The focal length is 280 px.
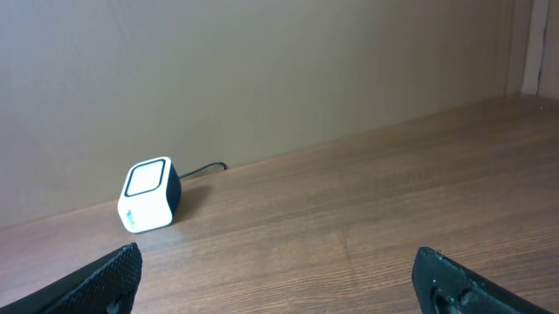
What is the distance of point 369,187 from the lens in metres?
0.44

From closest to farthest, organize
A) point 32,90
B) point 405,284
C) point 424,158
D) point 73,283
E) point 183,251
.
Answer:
point 73,283 < point 405,284 < point 183,251 < point 424,158 < point 32,90

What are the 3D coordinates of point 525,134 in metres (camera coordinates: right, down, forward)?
(0.403, -0.034, 0.455)

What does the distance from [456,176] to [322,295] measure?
26.6cm

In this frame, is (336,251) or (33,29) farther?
(33,29)

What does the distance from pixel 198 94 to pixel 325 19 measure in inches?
11.18

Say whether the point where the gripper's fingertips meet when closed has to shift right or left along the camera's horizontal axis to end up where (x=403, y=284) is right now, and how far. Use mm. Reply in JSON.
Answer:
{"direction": "right", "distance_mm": 126}

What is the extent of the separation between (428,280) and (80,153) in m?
0.71

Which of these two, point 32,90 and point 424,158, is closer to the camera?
point 424,158

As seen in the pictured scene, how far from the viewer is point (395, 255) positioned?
31.2 centimetres

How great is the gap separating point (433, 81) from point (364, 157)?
0.768 feet

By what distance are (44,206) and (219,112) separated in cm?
48.5

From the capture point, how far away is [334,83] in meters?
0.58

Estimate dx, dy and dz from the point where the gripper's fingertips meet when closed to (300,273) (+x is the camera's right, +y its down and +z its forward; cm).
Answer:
(2.8, 10.0, 23.0)

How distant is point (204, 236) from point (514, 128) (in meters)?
0.55

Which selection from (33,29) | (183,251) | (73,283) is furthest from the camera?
(33,29)

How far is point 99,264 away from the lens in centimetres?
7.5

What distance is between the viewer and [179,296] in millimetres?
342

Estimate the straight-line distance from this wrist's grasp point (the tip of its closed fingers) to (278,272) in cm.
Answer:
26.1

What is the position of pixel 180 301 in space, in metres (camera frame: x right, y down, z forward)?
(-0.115, 0.173, 0.335)

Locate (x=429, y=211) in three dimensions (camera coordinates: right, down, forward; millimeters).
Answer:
(193, 71, 358)

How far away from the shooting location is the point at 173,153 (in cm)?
62.4

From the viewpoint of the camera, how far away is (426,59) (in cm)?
56.5

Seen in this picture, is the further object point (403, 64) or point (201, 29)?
point (403, 64)

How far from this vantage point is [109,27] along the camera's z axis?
51.2 cm

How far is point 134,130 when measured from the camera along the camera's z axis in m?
0.60

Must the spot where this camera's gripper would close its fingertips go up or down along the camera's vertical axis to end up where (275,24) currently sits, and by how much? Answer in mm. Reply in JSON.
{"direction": "up", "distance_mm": 279}
